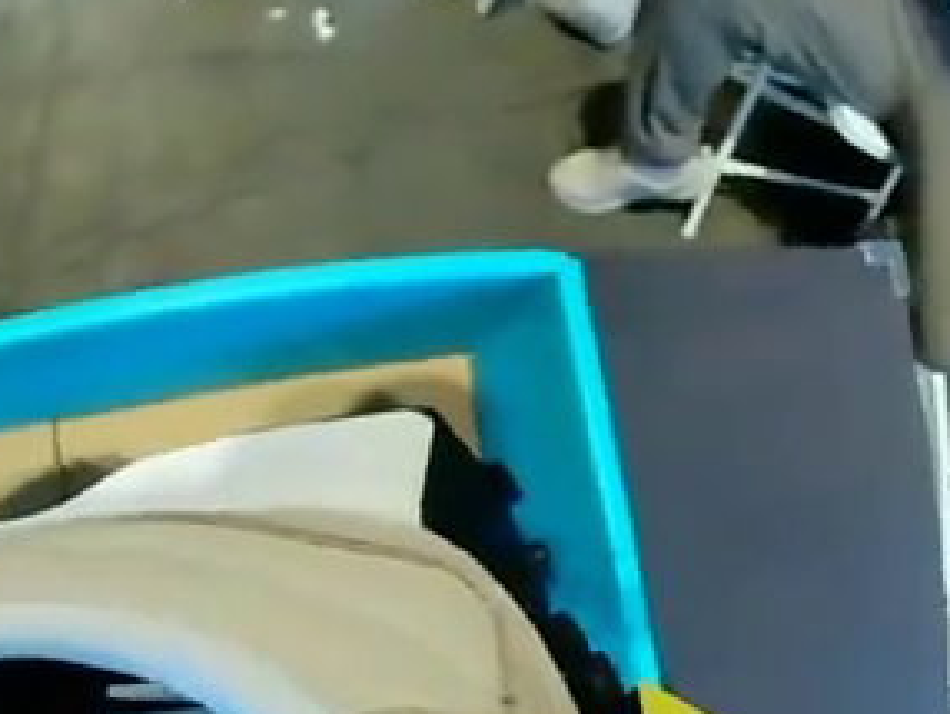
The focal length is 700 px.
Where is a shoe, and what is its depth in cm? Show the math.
Position in the image: (596, 180)
Edges: (549, 182), (709, 182)
Apparent size = 709 - 549 = 160 px
Real size ≈ 29.0 cm
Distance from the camera = focal length × real size / apparent size = 700 × 29.0 / 160 = 126.9 cm
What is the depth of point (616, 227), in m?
1.292
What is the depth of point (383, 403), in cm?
32.3
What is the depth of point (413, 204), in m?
1.141
